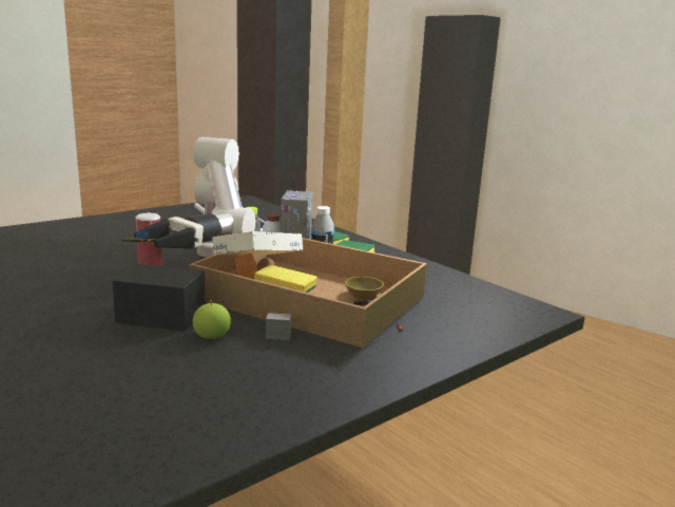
**Question:** Estimate the distance from the camera to the bowl at column 364, row 284. I need it in feet. Tell me briefly.
**Answer:** About 4.4 ft from the camera.

**Question:** How much distance lies between the point at column 165, row 242 and the block at column 278, row 326, point to point (feet)? Tell me briefly.
**Answer:** Approximately 1.0 ft.

**Question:** How far do you reckon the bowl at column 364, row 284 is from the point at column 240, row 270 (feet)? Tell me briefly.
**Answer:** About 0.9 ft apart.

**Question:** Need depth of the point at column 522, row 456 from the camera. I need it in feet. Answer in a sentence.
**Answer:** It's about 6.8 ft away.

**Question:** The point at column 240, row 270 — depth (feet)? Tell me briefly.
**Answer:** 4.1 ft, roughly.

**Question:** Less than 5 ft from the camera: is that where the point at column 330, row 301 is? Yes or no?
**Answer:** yes

